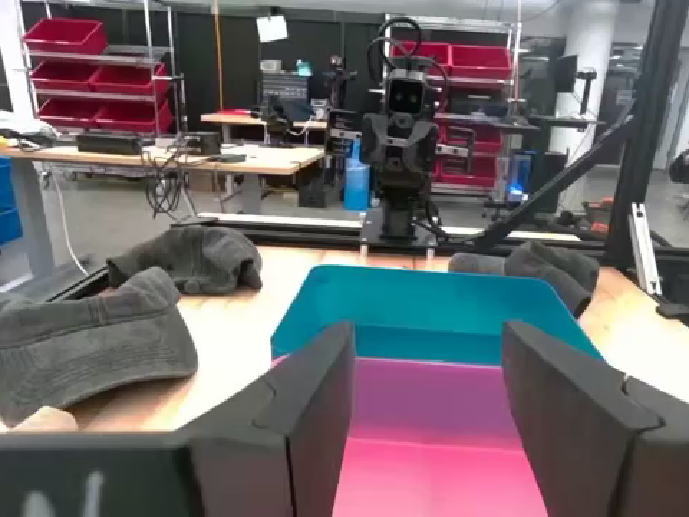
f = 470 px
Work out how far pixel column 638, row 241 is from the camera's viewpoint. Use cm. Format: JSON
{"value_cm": 70.2}
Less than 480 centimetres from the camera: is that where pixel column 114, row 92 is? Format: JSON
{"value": true}
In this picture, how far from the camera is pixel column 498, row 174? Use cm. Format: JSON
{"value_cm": 354.2}
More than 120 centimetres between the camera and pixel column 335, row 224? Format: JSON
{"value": false}
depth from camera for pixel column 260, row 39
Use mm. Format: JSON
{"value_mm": 3850}
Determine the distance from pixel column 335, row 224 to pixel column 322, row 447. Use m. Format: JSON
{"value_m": 0.778}
